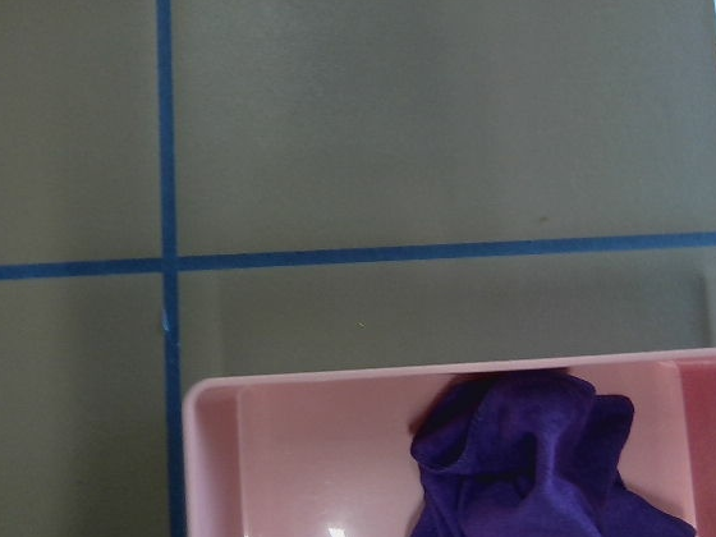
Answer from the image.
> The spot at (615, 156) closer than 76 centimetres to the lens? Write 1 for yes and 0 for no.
1
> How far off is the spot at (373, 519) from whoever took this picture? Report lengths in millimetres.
approximately 388 millimetres
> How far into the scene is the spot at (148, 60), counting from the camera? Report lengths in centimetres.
approximately 41.7 centimetres
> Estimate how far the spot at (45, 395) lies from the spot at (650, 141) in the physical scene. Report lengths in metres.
approximately 0.453 metres
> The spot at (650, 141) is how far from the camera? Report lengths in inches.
approximately 16.7 inches
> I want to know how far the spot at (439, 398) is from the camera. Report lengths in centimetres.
approximately 39.7 centimetres
